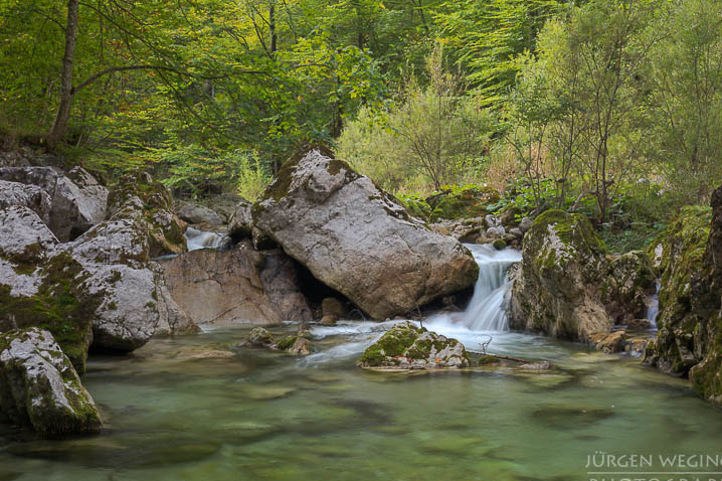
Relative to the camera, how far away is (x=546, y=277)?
8.47 meters

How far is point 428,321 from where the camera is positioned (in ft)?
33.6

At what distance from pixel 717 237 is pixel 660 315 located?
1.61 m

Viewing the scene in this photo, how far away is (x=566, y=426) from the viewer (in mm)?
4408

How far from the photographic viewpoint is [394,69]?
96.0 ft

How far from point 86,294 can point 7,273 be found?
0.80 meters

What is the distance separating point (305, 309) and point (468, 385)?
559cm

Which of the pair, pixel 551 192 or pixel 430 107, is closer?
pixel 551 192

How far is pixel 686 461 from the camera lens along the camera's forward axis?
3662 mm

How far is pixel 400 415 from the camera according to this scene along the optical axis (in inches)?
186

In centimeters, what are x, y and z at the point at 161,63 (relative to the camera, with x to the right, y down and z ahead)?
(-322, -285, 902)

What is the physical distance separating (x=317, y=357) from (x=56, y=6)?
833 cm

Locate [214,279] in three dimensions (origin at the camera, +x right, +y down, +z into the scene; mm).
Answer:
(-2816, 745, 10821)

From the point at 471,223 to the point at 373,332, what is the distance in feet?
21.1

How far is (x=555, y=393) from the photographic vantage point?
5431 millimetres

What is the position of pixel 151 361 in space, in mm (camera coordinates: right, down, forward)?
(-2495, 1441, 6704)

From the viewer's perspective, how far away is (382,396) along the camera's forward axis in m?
5.34

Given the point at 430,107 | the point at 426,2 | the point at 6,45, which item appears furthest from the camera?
the point at 426,2

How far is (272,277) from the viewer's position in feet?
36.5

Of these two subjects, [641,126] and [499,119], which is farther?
[499,119]

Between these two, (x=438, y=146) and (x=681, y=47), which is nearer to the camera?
(x=681, y=47)

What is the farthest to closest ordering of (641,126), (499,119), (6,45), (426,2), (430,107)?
(426,2) → (499,119) → (430,107) → (641,126) → (6,45)

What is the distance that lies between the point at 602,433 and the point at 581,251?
467 cm
